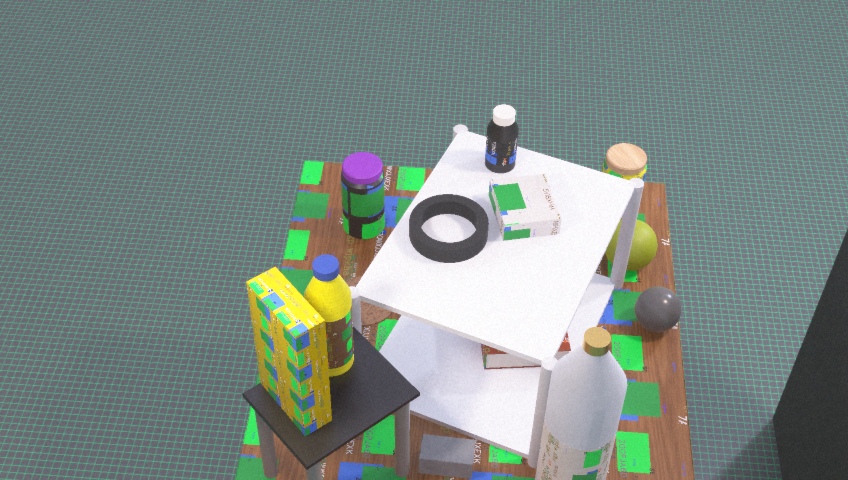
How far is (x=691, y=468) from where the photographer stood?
1.539m

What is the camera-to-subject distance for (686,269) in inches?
104.84

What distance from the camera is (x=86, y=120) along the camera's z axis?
2992 mm

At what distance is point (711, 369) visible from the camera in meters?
2.464

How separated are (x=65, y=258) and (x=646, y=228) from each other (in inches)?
57.73

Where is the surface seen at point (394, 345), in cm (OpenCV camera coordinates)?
(-4.2, 15.1, 166.4)

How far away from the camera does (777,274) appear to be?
8.716 feet

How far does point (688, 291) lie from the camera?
2616mm

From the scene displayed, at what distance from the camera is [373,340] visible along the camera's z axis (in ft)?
5.517

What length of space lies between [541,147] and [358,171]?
128.2 cm

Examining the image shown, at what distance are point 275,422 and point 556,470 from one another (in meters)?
0.347

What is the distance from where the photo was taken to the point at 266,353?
4.385 feet

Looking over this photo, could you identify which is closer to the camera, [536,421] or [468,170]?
[536,421]

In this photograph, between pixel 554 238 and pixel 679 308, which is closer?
pixel 554 238

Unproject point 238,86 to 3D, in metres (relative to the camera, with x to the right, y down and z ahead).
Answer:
(-0.494, -0.408, 3.098)

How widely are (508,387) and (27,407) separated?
47.18 inches

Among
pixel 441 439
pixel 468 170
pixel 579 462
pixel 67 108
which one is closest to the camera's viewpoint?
pixel 579 462
